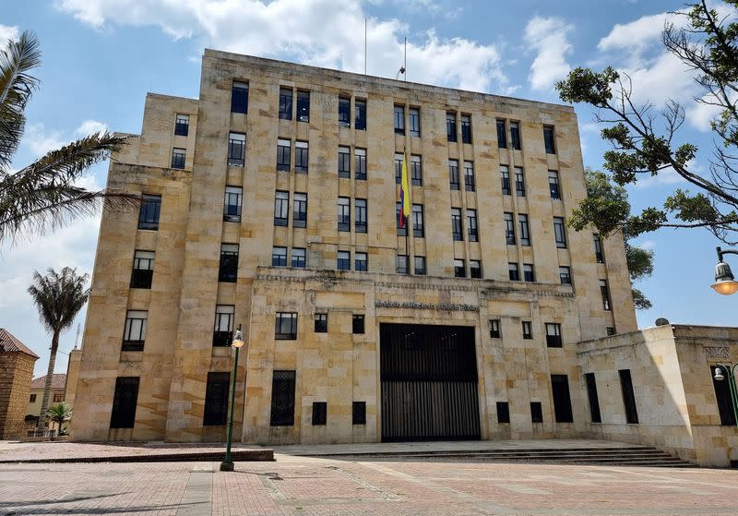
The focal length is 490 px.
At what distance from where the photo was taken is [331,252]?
30969mm

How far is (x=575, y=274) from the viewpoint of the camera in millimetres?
34875

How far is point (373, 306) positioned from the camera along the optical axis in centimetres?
2803

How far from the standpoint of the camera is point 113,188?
2995 cm

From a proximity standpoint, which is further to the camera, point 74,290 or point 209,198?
point 74,290

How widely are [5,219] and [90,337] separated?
15.5 meters

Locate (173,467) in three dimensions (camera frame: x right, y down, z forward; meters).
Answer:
(-6.37, 6.84, 15.92)

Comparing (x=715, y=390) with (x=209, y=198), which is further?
(x=209, y=198)

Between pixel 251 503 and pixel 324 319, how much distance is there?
681 inches

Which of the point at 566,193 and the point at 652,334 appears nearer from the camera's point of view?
the point at 652,334

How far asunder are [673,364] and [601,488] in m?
13.0

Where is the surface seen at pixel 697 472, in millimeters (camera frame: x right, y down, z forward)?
(13532, 8806, 20062)

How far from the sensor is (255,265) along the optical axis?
29516 mm

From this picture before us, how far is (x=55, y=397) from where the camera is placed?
65.7 metres

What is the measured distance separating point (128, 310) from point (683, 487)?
2788 centimetres

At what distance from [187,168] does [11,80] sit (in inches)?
869

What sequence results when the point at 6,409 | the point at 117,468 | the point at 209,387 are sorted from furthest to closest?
1. the point at 6,409
2. the point at 209,387
3. the point at 117,468

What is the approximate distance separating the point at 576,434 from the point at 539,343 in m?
5.63

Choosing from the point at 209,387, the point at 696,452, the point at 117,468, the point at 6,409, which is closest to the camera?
the point at 117,468

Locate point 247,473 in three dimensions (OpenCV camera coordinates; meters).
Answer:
(-3.71, 6.57, 14.90)

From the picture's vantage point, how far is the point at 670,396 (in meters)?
23.8

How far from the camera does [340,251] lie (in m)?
31.3

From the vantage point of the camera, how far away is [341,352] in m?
26.9
